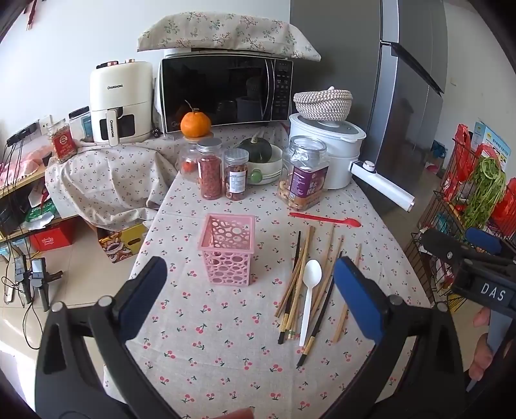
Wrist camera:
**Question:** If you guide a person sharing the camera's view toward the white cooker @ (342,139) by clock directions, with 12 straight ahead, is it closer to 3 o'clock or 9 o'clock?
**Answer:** 3 o'clock

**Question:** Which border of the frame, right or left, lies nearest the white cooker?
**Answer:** right

